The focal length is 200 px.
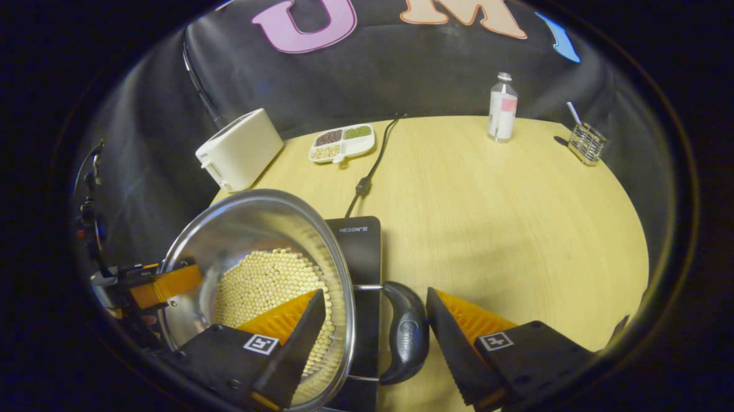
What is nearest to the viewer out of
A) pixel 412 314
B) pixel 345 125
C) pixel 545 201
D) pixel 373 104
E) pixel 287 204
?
pixel 412 314

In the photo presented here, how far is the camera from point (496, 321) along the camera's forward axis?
78 mm

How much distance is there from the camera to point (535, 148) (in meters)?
0.34

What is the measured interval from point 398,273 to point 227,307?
0.25 m

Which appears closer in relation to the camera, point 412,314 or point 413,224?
point 412,314

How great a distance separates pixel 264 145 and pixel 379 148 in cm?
29.9

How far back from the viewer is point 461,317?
0.09m

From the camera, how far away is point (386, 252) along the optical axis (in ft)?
0.87

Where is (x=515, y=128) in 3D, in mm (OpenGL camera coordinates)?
(417, 256, -411)

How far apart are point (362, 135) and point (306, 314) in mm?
458

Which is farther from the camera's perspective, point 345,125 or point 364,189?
point 345,125

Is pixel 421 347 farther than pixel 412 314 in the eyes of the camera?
No

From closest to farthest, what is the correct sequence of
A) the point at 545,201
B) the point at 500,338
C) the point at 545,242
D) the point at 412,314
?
the point at 500,338, the point at 412,314, the point at 545,242, the point at 545,201

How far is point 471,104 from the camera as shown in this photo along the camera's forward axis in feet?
1.53

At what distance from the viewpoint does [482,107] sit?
1.524 ft

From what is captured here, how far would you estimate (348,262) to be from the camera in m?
0.21

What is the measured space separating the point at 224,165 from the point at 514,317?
0.58 metres

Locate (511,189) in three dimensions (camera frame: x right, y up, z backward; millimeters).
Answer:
(252, 35, -286)

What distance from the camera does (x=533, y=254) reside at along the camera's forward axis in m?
0.20

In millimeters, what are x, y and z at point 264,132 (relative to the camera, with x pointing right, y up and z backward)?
(-269, 220, -441)

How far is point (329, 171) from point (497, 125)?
15.71 inches

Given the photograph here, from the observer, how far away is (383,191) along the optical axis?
1.145ft

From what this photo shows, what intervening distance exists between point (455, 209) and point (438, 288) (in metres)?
0.14
